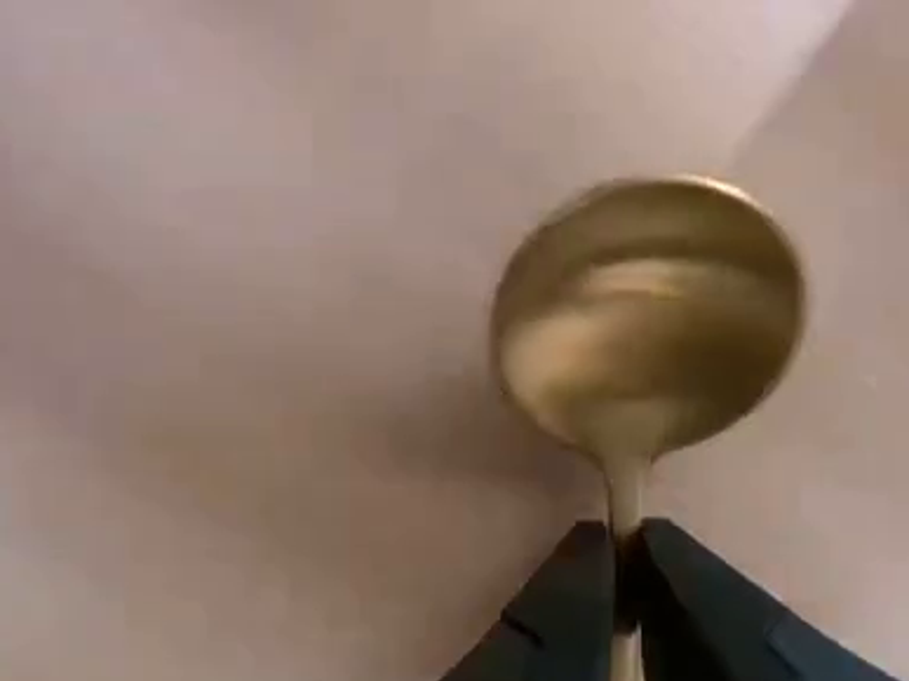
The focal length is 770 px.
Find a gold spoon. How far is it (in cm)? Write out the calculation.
Pixel: (649, 294)
Edges: (550, 433), (746, 195)
Apparent span = sqrt((746 - 550)**2 + (433 - 195)**2) = 308 px
Real span ~ 3.9 cm
Depth = focal length * real span / apparent span = 770 * 3.9 / 308 = 9.8 cm
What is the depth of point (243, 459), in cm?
10.1
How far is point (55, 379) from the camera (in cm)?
9.6
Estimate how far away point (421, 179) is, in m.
0.097
